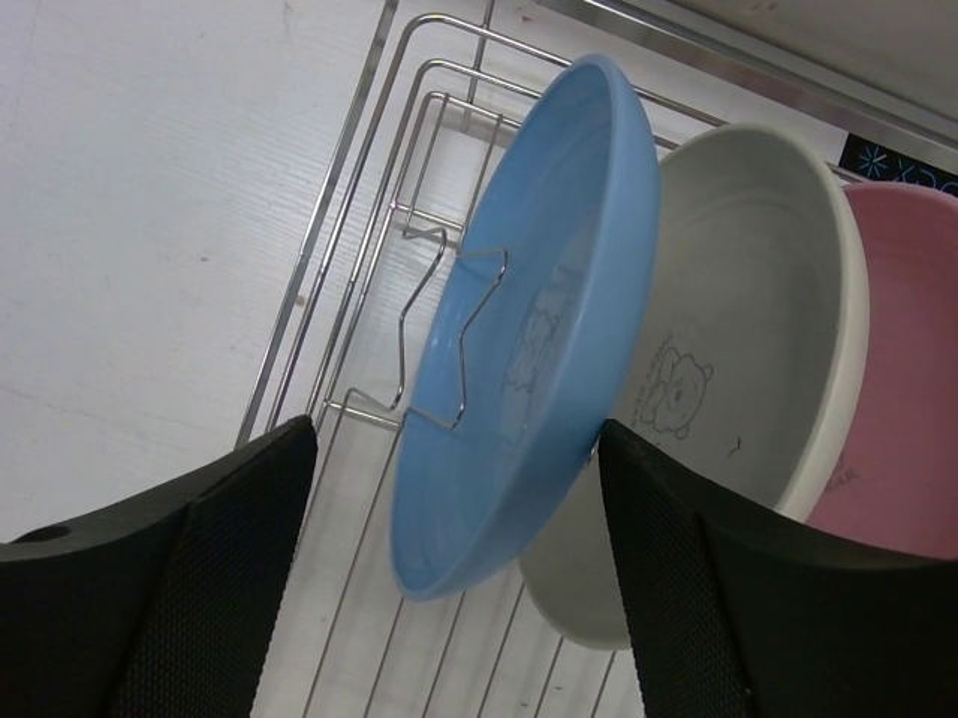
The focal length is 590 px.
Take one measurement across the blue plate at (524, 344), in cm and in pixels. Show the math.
Actual span ~ 16.4 cm
Opposite edges: (442, 596), (623, 73)
Apparent span = sqrt((623 - 442)**2 + (596 - 73)**2) = 553 px
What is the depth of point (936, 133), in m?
0.364
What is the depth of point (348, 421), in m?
0.326
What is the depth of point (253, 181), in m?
0.318
